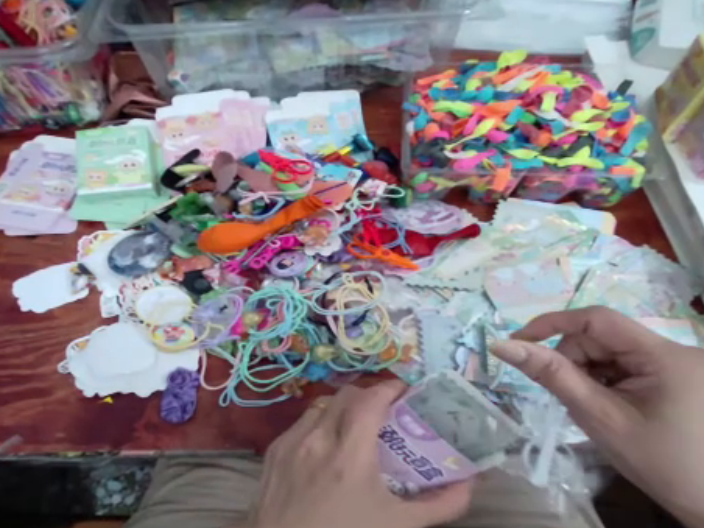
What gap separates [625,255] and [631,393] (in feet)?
0.75

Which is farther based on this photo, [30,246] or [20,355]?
[30,246]

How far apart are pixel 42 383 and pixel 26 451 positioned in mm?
62

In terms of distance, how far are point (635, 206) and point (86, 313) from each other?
48.9 cm

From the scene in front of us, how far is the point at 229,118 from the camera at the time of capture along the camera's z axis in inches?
18.66

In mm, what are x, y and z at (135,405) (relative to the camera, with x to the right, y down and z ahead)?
(-157, 136, 337)

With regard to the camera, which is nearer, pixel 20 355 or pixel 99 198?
pixel 20 355

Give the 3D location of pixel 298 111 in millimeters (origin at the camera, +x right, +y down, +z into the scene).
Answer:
(-53, -195, 481)

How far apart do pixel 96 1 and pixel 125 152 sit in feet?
0.60

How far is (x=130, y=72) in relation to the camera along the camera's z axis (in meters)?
0.53

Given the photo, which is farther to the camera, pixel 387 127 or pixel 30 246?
pixel 387 127

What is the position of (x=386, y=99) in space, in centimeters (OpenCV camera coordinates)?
(3.4, -23.1, 53.7)

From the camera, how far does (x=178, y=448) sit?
1.053ft

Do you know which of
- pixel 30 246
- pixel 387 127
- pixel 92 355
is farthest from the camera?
pixel 387 127

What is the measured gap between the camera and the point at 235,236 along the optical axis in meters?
0.36

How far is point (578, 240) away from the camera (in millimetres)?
410

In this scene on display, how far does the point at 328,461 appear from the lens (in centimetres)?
22.6

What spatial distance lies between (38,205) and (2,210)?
0.03 metres

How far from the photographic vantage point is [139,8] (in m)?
0.47

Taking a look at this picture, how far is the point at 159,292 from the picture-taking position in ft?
1.21

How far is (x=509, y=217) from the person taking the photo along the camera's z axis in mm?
424

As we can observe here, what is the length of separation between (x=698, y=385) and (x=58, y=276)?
0.43m

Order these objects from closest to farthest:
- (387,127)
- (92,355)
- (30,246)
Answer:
(92,355) < (30,246) < (387,127)
